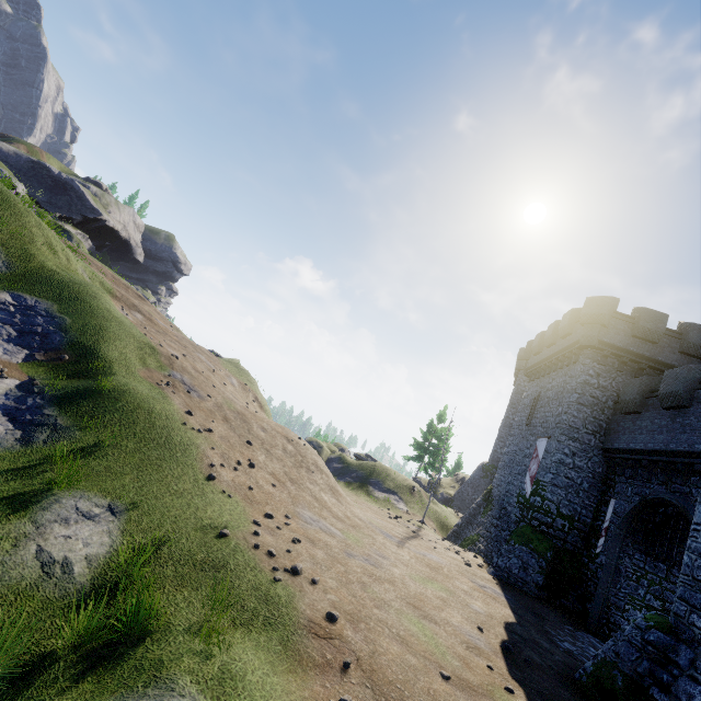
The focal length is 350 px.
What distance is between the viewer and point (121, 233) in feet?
208

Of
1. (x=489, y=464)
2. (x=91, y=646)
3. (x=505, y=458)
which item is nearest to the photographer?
(x=91, y=646)

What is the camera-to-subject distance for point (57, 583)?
6.55m

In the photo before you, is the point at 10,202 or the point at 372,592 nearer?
the point at 372,592

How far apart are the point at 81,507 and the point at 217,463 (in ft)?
15.9

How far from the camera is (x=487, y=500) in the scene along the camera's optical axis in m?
28.0

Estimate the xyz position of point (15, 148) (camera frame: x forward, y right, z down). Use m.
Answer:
(50.53, -48.24, -29.13)

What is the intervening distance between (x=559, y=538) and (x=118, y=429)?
856 inches

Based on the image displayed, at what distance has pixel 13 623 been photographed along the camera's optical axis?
5664 millimetres

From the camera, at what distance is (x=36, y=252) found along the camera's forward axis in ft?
65.1

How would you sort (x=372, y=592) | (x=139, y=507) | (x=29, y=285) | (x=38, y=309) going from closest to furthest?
(x=139, y=507) → (x=372, y=592) → (x=38, y=309) → (x=29, y=285)

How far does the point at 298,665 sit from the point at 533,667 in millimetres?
7520

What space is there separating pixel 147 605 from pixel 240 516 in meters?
4.35

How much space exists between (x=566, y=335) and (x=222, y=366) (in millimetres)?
25262

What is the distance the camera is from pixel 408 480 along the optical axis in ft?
107

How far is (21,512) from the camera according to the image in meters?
7.52

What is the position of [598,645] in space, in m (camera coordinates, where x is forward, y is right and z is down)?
(14.37, 10.17, 12.10)

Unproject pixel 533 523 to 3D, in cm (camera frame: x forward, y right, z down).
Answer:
(1945, 1018, 957)

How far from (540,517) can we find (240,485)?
16.6 meters

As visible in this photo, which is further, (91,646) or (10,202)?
(10,202)

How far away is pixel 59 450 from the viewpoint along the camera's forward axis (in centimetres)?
930

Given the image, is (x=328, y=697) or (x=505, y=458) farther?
(x=505, y=458)

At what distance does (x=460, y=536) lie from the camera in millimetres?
27578
